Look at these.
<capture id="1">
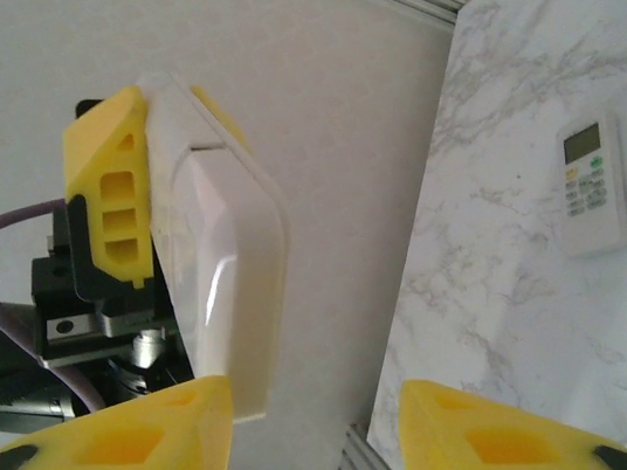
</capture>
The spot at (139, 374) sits 209 millimeters from the camera.
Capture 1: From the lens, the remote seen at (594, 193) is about 385 millimeters away.
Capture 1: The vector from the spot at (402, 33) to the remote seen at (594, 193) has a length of 518 millimeters.
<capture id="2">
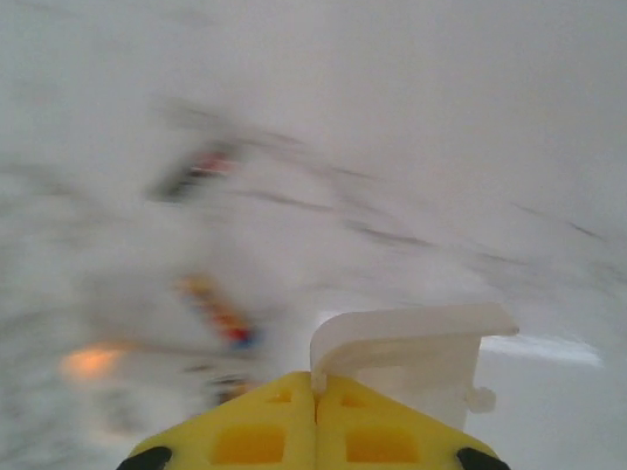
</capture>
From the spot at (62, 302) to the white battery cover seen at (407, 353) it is 232 millimeters.
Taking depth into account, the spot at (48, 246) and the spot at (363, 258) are 182 millimeters apart.
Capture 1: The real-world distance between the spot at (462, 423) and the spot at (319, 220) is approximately 680 millimeters.
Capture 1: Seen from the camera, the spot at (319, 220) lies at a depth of 748 millimeters.
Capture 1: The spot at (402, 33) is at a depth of 787 millimeters.
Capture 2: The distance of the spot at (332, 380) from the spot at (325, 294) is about 104 millimeters.
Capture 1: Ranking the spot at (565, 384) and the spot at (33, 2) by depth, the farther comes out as the spot at (33, 2).
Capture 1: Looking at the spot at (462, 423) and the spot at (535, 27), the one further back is the spot at (535, 27).
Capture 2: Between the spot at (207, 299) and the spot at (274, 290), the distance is 36 millimeters.
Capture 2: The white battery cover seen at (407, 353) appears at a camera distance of 99 millimeters.
